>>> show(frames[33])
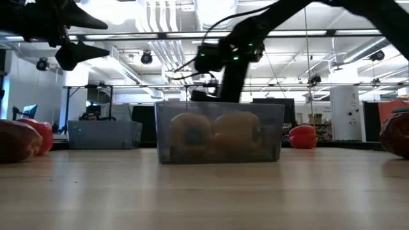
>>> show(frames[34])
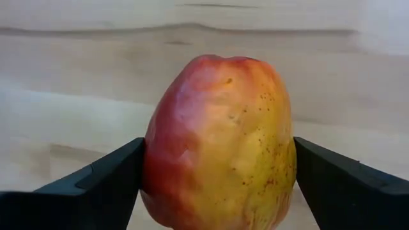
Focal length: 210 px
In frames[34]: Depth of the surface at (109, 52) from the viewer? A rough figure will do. Roughly 0.16m.
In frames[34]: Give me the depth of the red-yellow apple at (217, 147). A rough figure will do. The red-yellow apple at (217, 147) sits about 0.08m away.
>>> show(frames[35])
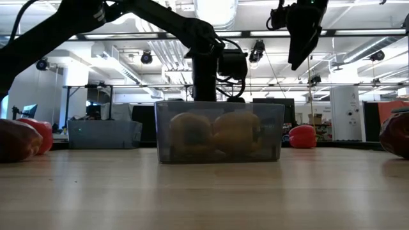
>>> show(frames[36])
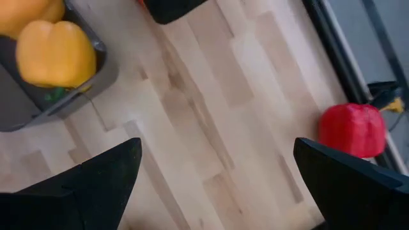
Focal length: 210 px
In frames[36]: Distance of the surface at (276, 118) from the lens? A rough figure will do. Its depth is about 0.33m.
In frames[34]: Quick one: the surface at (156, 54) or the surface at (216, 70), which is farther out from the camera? That's the surface at (156, 54).
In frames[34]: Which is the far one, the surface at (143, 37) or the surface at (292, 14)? I'd go with the surface at (143, 37).
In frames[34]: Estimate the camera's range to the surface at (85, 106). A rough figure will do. That's 0.17m.
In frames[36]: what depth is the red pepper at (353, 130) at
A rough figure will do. I'd estimate 0.27m.
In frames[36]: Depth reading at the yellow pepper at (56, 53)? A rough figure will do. 0.22m from the camera.
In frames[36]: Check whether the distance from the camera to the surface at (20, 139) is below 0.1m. Nope.
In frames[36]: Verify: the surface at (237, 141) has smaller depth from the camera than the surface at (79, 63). Nope.
